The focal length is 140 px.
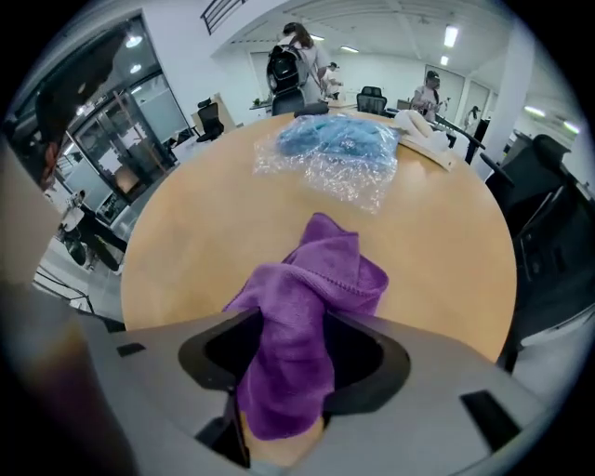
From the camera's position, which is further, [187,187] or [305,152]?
[187,187]

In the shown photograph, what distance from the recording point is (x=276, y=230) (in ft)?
0.56

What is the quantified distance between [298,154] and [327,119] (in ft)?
0.39

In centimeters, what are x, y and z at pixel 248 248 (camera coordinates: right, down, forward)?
(-5.4, 0.9, 16.4)

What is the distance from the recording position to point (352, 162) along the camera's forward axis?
203 millimetres

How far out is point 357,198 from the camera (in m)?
0.18

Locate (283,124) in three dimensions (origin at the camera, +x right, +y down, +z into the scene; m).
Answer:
(-0.040, -0.437, 0.435)

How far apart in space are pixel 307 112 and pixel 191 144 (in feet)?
11.92

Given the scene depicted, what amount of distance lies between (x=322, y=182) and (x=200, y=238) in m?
0.20

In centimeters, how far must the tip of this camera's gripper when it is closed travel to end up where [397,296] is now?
10.4

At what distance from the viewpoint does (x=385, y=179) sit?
0.606 feet

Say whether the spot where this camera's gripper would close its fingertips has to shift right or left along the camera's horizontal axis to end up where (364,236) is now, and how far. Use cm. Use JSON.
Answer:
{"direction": "right", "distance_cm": 8.6}

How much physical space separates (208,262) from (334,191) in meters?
0.20

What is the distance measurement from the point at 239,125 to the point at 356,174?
471.5 centimetres

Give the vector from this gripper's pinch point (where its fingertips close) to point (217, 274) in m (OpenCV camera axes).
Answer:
(-0.085, -0.013, 0.047)

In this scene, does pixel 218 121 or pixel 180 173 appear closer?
pixel 180 173

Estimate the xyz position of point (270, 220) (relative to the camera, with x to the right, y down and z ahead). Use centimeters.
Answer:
(-3.1, -2.6, 18.2)

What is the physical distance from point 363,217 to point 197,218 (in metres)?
0.26

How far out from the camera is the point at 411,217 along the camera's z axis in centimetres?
14.9

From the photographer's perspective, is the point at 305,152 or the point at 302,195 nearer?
the point at 302,195

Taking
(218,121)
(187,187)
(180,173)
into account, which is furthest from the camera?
(218,121)

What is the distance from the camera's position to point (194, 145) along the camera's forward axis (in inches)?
97.47

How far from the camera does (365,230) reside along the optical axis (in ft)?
0.50

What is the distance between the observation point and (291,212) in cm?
18.4

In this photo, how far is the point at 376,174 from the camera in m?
0.19

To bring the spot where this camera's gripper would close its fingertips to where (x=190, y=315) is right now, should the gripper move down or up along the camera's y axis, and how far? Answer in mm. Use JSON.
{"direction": "down", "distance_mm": 37}

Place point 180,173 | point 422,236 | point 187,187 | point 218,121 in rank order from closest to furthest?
point 422,236 < point 187,187 < point 180,173 < point 218,121
